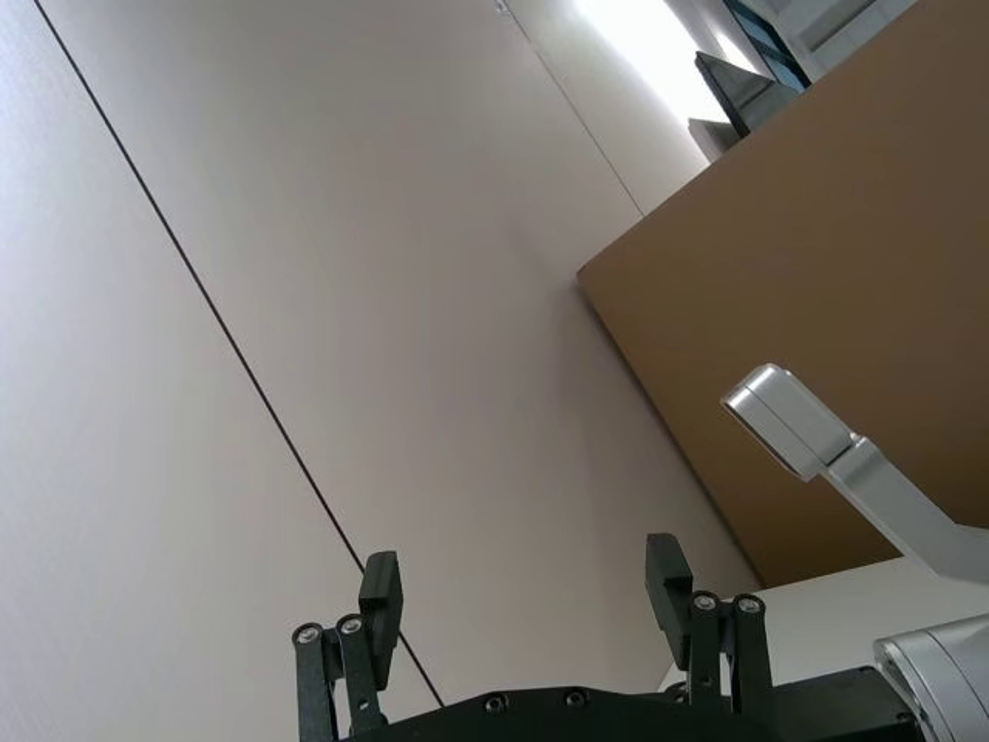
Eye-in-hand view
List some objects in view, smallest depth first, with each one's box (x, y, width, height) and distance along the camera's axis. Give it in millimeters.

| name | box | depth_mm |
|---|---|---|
| brown cardboard box | [579, 0, 410, 586] | 724 |
| black framed panel | [725, 0, 86, 91] | 2528 |

